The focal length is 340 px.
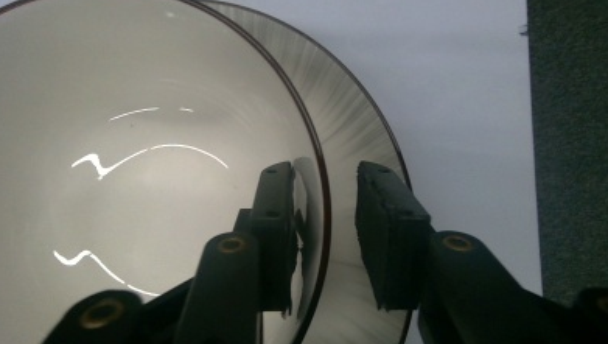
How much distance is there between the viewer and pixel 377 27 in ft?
0.519

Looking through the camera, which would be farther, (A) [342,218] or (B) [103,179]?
(B) [103,179]

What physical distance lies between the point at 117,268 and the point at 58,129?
6.5cm

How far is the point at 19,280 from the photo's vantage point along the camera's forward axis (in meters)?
0.124

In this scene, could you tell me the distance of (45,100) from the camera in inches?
5.20

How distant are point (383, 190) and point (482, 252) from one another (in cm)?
2.6

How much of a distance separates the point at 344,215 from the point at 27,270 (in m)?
0.124

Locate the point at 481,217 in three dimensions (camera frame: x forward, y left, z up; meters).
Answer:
(0.144, -0.075, -0.019)

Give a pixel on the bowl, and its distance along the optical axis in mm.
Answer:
(122, 175), 154 mm

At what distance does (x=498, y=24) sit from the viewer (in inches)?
6.11

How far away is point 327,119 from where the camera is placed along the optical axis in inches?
5.06

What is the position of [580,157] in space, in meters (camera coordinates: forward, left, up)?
(0.894, -0.724, 0.037)

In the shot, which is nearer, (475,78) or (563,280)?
(475,78)

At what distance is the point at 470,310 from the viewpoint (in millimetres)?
55

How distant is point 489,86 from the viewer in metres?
0.152

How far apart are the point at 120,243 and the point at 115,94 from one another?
0.066m

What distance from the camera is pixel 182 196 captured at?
0.152 m

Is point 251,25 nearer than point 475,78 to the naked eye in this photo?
Yes
